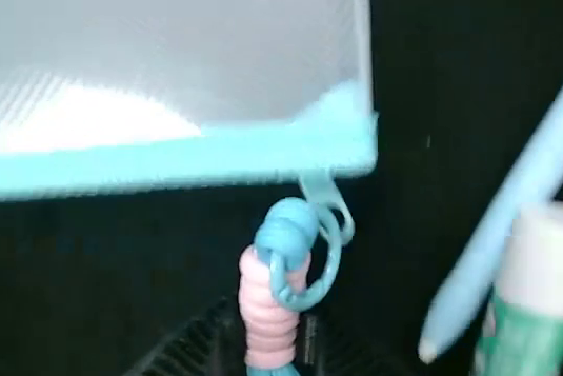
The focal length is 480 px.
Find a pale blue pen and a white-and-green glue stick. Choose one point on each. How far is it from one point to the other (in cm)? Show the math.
Pale blue pen: pixel (534, 179), depth ≈ 11.8 cm
White-and-green glue stick: pixel (539, 317), depth ≈ 11.2 cm
Offset across the image ≈ 3.3 cm
Depth offset = 11.8 - 11.2 = 0.6 cm
Straight-line distance = sqrt(offset across the image^2 + depth offset^2) = sqrt(3.3^2 + 0.6^2) = 3.4 cm
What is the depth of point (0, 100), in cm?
12.5
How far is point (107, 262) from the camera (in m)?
0.135
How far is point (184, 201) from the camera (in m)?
0.129
